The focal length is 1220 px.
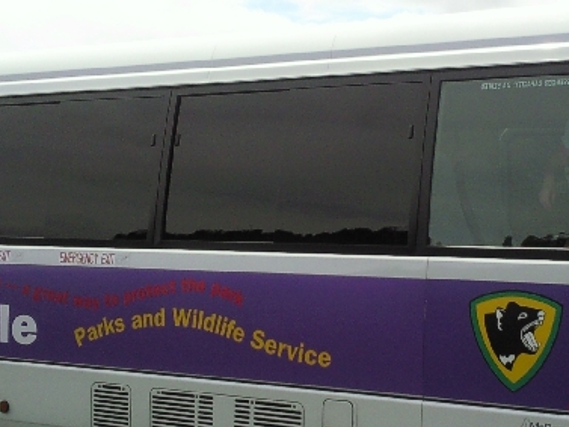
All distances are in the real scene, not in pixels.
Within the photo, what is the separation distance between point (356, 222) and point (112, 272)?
1.76m

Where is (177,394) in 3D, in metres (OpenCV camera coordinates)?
(-0.63, 1.07, 7.30)

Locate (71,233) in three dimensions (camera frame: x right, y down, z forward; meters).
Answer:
(-1.35, 0.12, 7.91)

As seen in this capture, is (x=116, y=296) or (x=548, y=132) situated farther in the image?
(x=116, y=296)

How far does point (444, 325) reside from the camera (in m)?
6.22

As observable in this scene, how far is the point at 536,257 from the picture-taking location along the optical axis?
5993 millimetres

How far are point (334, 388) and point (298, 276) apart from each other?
2.13 ft

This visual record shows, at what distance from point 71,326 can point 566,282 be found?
3346 mm

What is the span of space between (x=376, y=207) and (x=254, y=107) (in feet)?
3.64

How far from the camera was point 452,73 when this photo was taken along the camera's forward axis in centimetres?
648

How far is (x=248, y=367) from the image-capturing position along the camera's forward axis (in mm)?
6980

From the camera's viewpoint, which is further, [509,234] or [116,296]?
[116,296]

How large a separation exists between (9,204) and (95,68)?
3.58ft

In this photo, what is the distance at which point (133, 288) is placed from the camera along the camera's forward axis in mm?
7507

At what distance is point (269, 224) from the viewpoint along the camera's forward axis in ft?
23.0

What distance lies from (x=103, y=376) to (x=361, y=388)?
6.22ft

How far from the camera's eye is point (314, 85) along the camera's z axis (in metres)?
7.03

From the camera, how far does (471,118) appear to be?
6.38 metres

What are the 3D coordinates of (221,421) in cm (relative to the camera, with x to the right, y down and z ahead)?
(-36, 120, 709)

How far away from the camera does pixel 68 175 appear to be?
8025 mm
